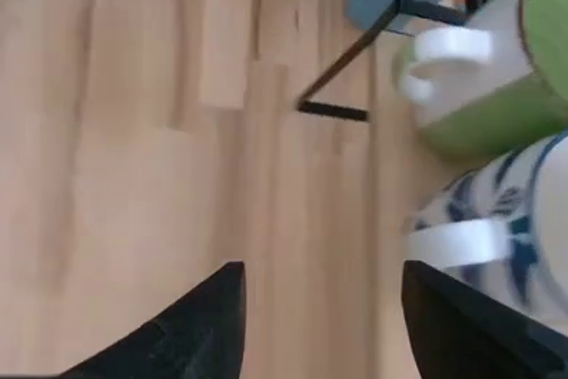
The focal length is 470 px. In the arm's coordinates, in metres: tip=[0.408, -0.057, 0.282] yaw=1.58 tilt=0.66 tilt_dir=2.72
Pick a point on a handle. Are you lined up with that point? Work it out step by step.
Handle: at (442, 45)
Going straight down, the gripper lands at: (188, 300)
Error right in the picture ≈ 0.082 m
Error up in the picture ≈ 0.110 m
Picture right, in the arm's axes = (cos(yaw), sin(yaw)) = (cos(1.58), sin(1.58)) = (-0.009, 1.000)
Picture up, in the arm's axes = (-sin(yaw), cos(yaw)) = (-1.000, -0.009)
Move = error right · picture right + error up · picture up = 0.082 · (-0.009, 1.000) + 0.110 · (-1.000, -0.009) = (-0.111, 0.081) m
New position = tip + move = (0.408, -0.057) + (-0.111, 0.081) = (0.297, 0.024) m
Length of the move = √((-0.111)² + 0.081²) = 0.137 m
Lined up (within 0.02 m)? 0.137 ≥ 0.02, so no
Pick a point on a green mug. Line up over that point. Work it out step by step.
Green mug: at (487, 107)
Going straight down, the gripper lands at: (188, 300)
Error right in the picture ≈ 0.113 m
Error up in the picture ≈ 0.088 m
Picture right, in the arm's axes = (cos(yaw), sin(yaw)) = (cos(1.58), sin(1.58)) = (-0.009, 1.000)
Picture up, in the arm's axes = (-sin(yaw), cos(yaw)) = (-1.000, -0.009)
Move = error right · picture right + error up · picture up = 0.113 · (-0.009, 1.000) + 0.088 · (-1.000, -0.009) = (-0.089, 0.112) m
New position = tip + move = (0.408, -0.057) + (-0.089, 0.112) = (0.319, 0.055) m
Length of the move = √((-0.089)² + 0.112²) = 0.143 m
Lined up before the move (within 0.02 m)? 0.143 ≥ 0.02, so no
